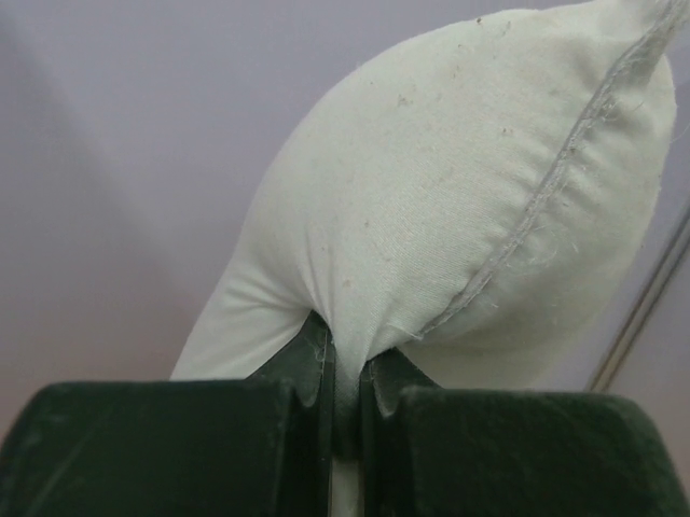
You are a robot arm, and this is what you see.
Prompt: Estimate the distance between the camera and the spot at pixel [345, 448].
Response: 3.7 in

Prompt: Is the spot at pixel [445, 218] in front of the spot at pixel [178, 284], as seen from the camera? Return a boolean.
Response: True

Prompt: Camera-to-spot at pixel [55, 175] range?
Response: 20.3 in

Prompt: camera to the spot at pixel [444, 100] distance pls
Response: 4.0 in

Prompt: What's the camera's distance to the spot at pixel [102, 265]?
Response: 22.6 in

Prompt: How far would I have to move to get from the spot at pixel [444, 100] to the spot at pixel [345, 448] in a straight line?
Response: 3.3 in

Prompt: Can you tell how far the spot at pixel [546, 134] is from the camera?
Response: 3.7 in

